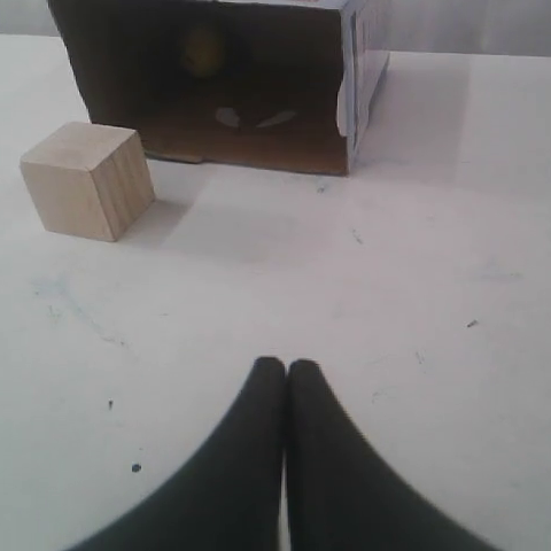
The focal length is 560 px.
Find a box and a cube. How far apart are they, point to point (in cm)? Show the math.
Box: at (359, 71), depth ~ 45.6 cm
Cube: at (92, 178), depth ~ 37.9 cm
Difference across the image ~ 21.1 cm
Depth difference = 45.6 - 37.9 = 7.7 cm
Total distance = sqrt(difference across the image**2 + depth difference**2) = sqrt(21.1**2 + 7.7**2) = 22.5 cm
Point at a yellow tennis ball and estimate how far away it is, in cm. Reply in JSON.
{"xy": [201, 49], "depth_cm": 61.3}
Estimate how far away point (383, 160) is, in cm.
48.3
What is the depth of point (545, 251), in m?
0.377
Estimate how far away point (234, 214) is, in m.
0.434
